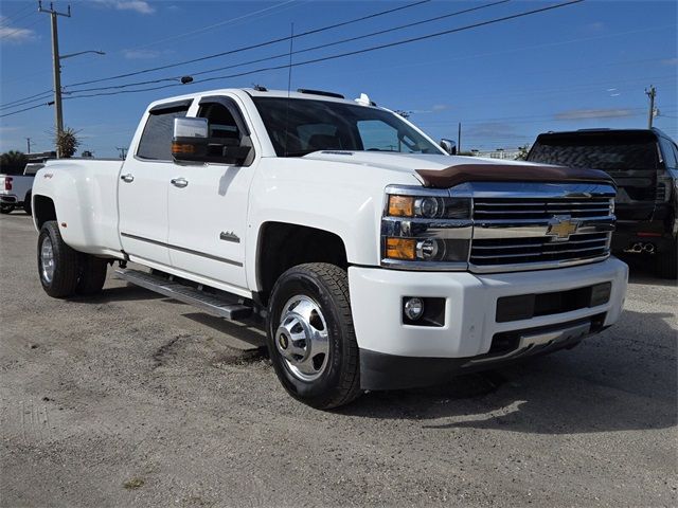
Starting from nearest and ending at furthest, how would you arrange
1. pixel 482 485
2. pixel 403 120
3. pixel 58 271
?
pixel 482 485 < pixel 403 120 < pixel 58 271

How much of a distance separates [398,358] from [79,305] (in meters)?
4.62

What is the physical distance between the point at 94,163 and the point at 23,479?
3.98 meters

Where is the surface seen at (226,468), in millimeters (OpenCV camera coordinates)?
(-542, 1031, 2945)

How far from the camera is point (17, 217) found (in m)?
21.8

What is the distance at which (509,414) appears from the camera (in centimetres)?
362

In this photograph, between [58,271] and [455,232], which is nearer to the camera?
[455,232]

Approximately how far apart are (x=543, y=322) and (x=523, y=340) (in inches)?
7.5

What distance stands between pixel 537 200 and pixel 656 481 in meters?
1.49

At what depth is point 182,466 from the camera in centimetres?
297

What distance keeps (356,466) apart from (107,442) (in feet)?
4.37

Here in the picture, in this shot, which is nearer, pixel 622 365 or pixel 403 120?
pixel 622 365

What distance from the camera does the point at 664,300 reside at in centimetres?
670

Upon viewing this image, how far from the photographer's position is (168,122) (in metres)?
5.49

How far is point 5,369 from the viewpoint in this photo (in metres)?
4.43

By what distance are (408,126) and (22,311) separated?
168 inches

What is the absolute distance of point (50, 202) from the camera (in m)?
7.18

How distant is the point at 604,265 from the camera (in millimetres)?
3812

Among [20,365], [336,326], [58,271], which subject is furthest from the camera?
[58,271]

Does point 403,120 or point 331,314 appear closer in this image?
point 331,314

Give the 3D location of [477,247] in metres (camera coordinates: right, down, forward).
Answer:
(0.70, -0.03, 3.12)

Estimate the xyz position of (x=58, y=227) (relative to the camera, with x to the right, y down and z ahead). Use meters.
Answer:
(-3.00, -0.29, 6.55)

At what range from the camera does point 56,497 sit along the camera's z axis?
271cm
